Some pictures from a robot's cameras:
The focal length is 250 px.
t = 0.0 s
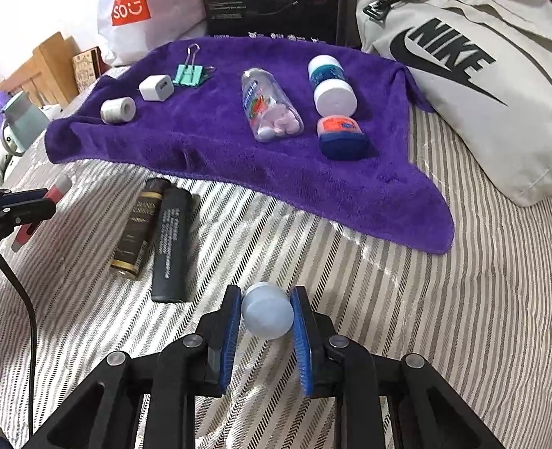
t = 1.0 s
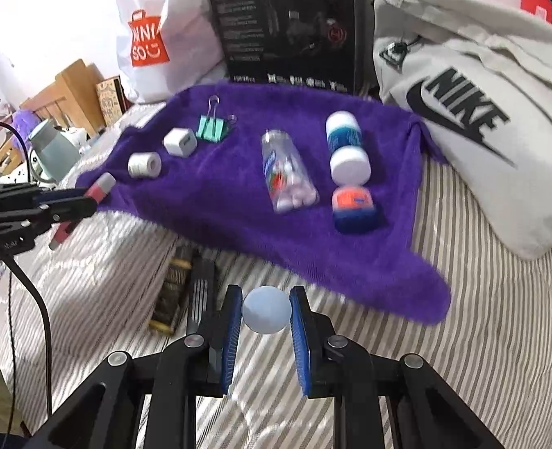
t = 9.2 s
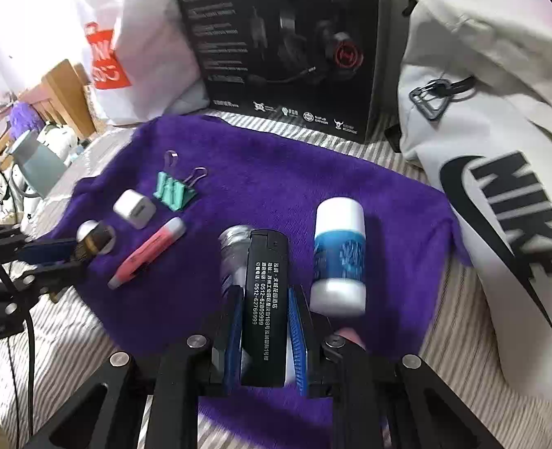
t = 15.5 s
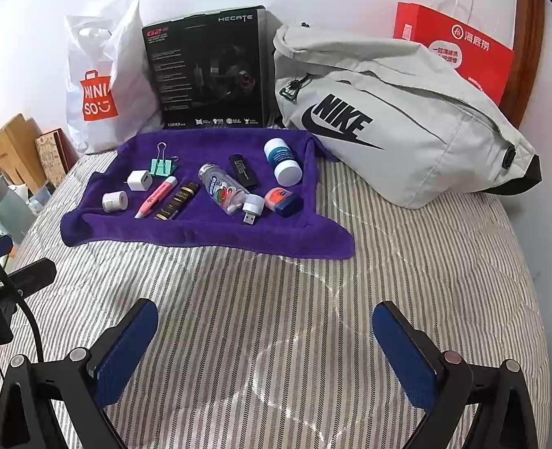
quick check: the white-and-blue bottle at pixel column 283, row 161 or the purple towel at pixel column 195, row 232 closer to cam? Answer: It looks like the purple towel is nearer.
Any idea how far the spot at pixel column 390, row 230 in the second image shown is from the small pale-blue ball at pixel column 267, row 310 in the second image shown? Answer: Best guess: 5.3 inches.
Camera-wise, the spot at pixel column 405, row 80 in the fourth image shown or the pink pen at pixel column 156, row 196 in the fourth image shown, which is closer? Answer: That's the spot at pixel column 405, row 80 in the fourth image shown.
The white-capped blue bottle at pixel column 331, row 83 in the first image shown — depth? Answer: The depth is 7.0 inches.
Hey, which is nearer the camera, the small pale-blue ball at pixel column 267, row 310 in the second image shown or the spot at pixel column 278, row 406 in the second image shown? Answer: Looks like the small pale-blue ball at pixel column 267, row 310 in the second image shown.
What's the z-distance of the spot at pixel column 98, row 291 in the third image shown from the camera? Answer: Somewhere near 7.2 inches.
